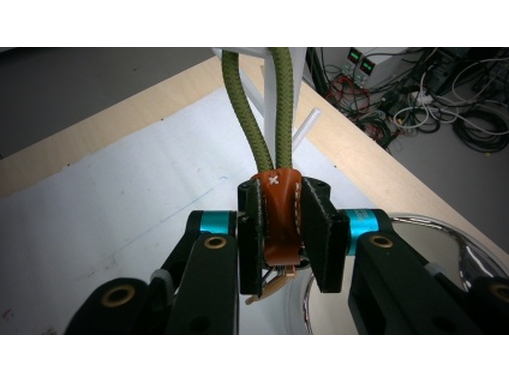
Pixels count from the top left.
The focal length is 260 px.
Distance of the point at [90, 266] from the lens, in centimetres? 26.4 cm.
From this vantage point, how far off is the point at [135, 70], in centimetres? 131.5 cm.
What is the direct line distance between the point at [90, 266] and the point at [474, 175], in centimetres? 130.5 cm.
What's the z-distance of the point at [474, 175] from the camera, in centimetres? 103.3 cm.
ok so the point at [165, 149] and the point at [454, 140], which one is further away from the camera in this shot The point at [454, 140].
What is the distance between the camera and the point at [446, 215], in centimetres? 30.0 cm.
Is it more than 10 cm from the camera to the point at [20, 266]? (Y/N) Y.
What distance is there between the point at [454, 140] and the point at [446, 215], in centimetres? 105.9 cm.
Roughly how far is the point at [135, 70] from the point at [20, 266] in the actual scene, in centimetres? 130.7 cm.
